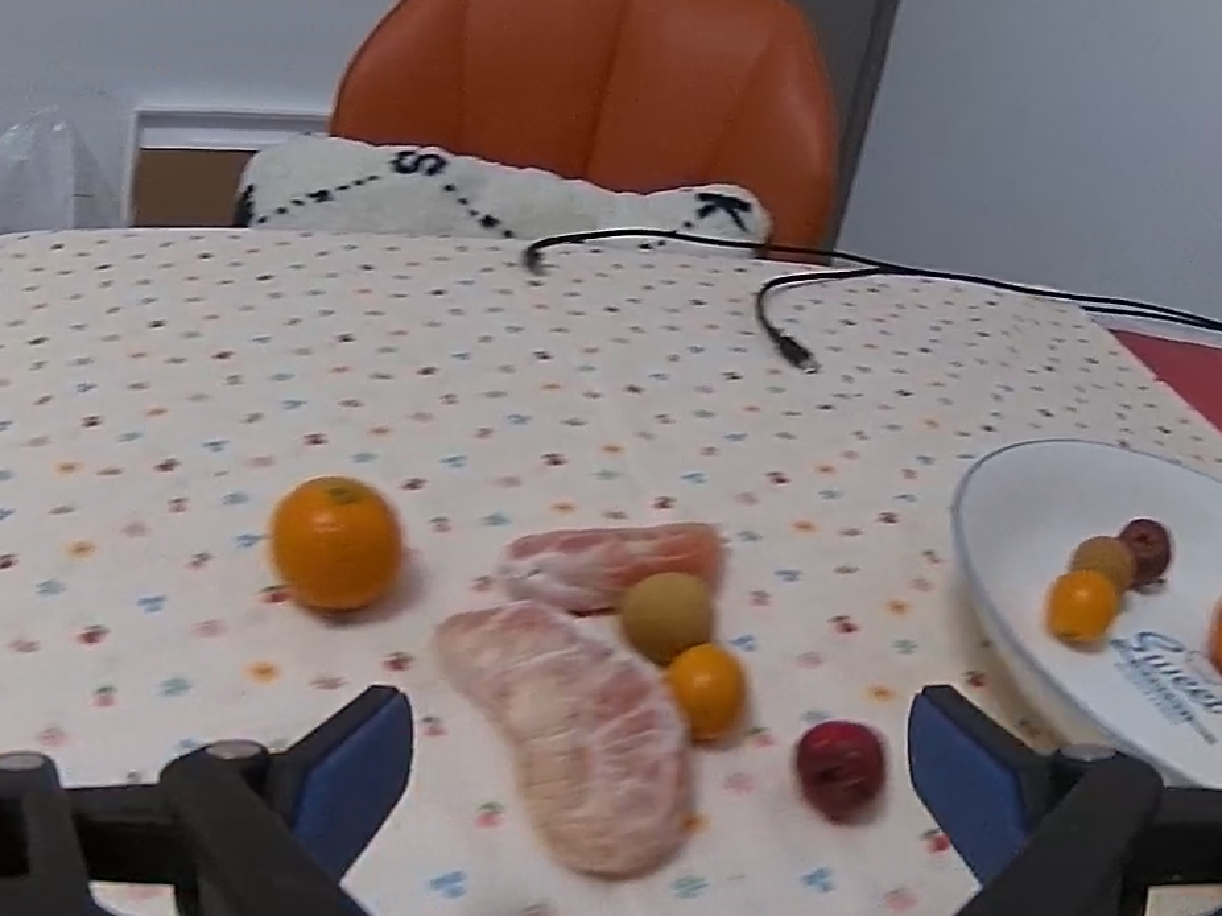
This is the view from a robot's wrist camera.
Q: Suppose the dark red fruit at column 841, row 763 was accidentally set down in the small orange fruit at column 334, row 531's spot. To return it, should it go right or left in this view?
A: right
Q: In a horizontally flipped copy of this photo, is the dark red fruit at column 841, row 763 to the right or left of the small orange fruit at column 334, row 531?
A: left
